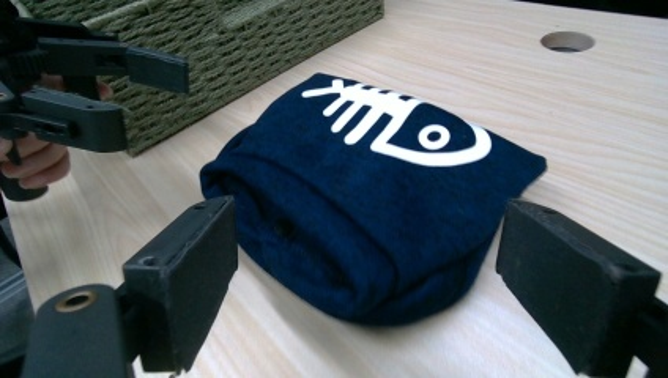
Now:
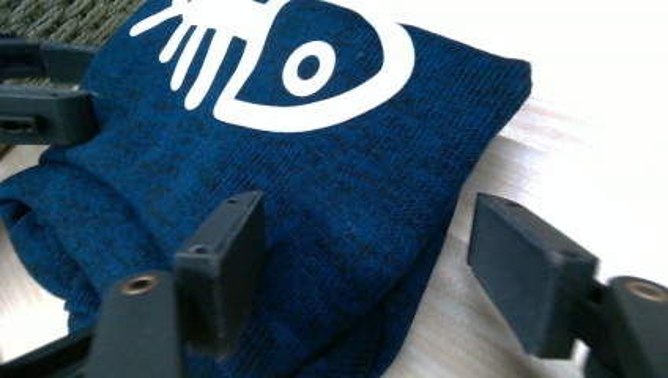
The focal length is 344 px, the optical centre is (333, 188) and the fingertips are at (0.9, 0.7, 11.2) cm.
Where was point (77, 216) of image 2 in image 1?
[282, 186]
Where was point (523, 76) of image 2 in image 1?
[543, 162]
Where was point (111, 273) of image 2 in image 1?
[315, 217]
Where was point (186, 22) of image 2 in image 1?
[343, 98]
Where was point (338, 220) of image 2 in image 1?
[451, 208]
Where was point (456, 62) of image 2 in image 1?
[511, 150]
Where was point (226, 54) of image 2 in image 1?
[377, 120]
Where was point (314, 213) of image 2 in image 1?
[435, 203]
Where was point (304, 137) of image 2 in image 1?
[430, 168]
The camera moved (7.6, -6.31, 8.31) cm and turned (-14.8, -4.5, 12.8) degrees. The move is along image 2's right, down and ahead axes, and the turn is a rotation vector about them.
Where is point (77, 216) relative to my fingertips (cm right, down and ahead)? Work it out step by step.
Match in image 1: (282, 186)
Lens distortion: small
Corrected for the turn = (282, 186) rotated by (14.8, 4.5, -12.8) degrees = (299, 105)
Parallax in x = 299 - 77 = 222 px
Pixels from centre = 299 - 333 = -34 px
Depth = (focal length * move right - pixels from centre * move ahead) / parallax = (344 * 7.6 - (-34) * 8.31) / 222 = (2614.4 - (-282.54)) / 222 = 2896.94 / 222 = 13.0 cm
Right of the camera = (x - centre x) * depth / focal length = (77 - 333) * 13.0 / 344 = -9.7 cm
Down from the camera = (y - centre y) * depth / focal length = (216 - 188) * 13.0 / 344 = 1.1 cm
From the fingertips = (right, down, depth) - fingertips = (-9.7, 1.1, 13.0) - (0.9, 0.7, 11.2) = (-10.6, 0.4, 1.8) cm
Would closing now pinch that exact spot? no
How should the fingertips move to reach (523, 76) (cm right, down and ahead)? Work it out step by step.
Match in image 1: (543, 162)
Lens distortion: small
Corrected for the turn = (543, 162) rotated by (14.8, 4.5, -12.8) degrees = (577, 8)
Parallax in y = 8 - 76 = -68 px
Pixels from centre = 8 - 188 = -180 px
Depth = (focal length * move down - pixels from centre * move ahead) / parallax = (344 * (-6.31) - (-180) * 8.31) / (-68) = (-2170.64 - (-1495.8)) / (-68) = -674.84 / (-68) = 9.9 cm
Right of the camera = (x - centre x) * depth / focal length = (523 - 333) * 9.9 / 344 = 5.5 cm
Down from the camera = (y - centre y) * depth / focal length = (76 - 188) * 9.9 / 344 = -3.2 cm
From the fingertips = (right, down, depth) - fingertips = (5.5, -3.2, 9.9) - (0.9, 0.7, 11.2) = (4.6, -3.9, -1.3) cm
Would closing now pinch that exact spot? no
